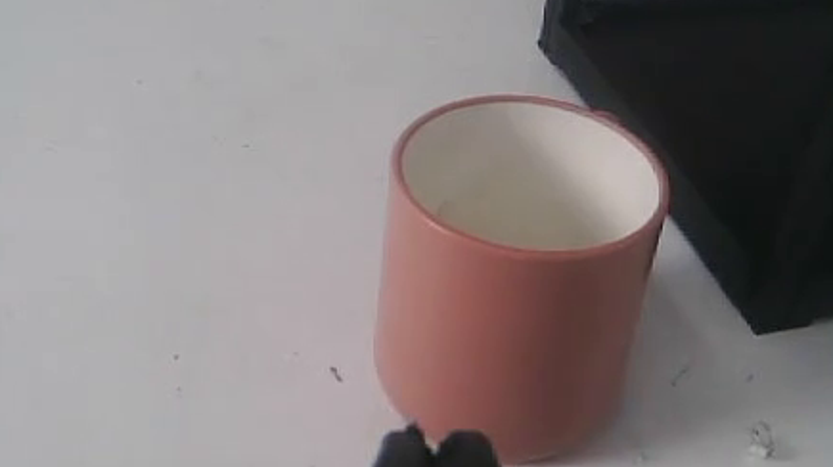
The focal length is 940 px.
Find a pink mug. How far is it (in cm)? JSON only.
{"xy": [519, 278], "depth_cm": 24.6}
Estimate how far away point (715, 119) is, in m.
0.451
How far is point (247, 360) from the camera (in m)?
0.322
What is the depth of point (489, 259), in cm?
24.4
